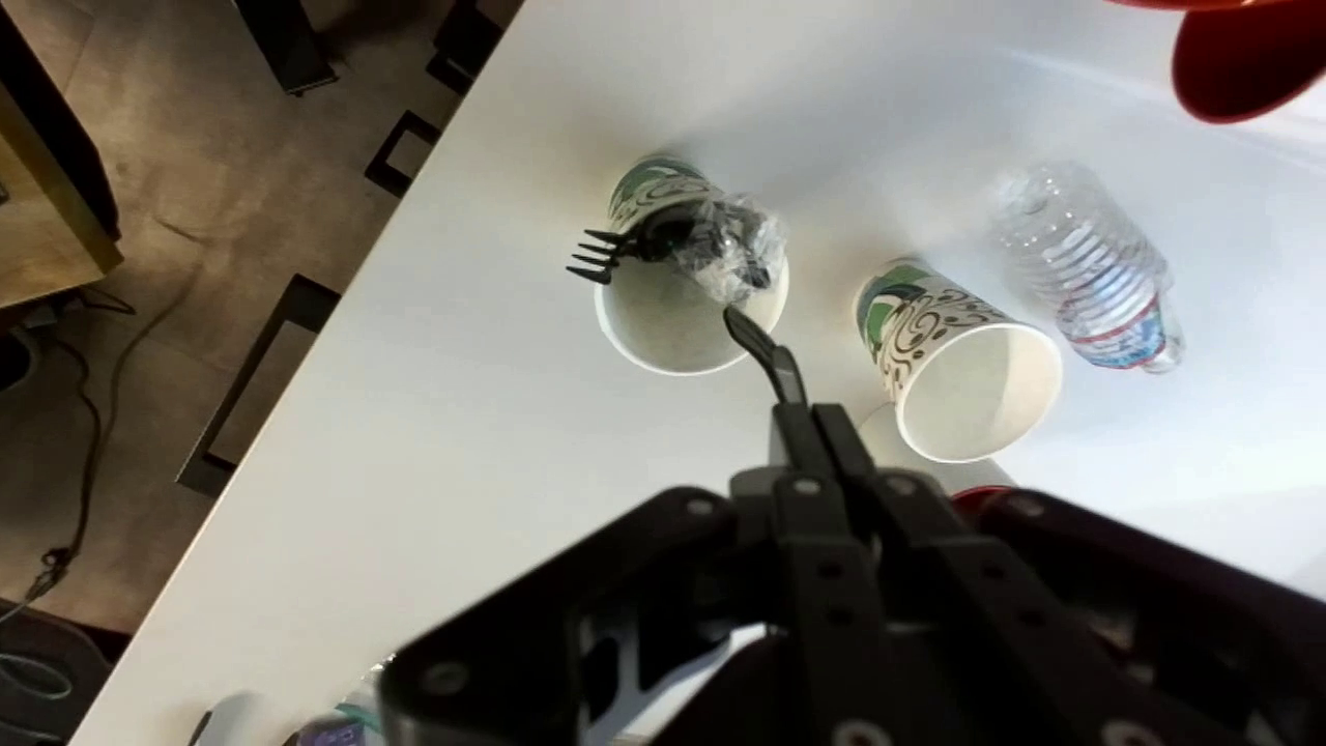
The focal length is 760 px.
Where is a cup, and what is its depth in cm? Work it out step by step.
Position in the image: (969, 364)
Edge pixels: (856, 322), (1036, 424)
Apparent size = sqrt((1036 - 856)**2 + (424 - 322)**2) = 207 px
Real size ~ 11.5 cm
Depth = focal length * real size / apparent size = 760 * 11.5 / 207 = 42.2 cm
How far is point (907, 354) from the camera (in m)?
0.403
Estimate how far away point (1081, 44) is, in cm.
42.4
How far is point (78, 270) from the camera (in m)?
0.487
